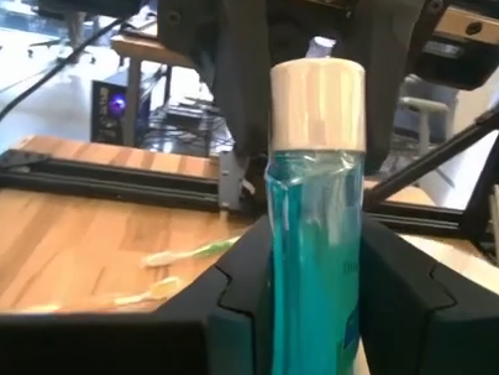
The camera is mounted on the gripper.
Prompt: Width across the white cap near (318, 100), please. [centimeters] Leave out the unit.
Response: 2.0

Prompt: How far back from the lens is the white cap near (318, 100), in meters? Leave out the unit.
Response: 0.084

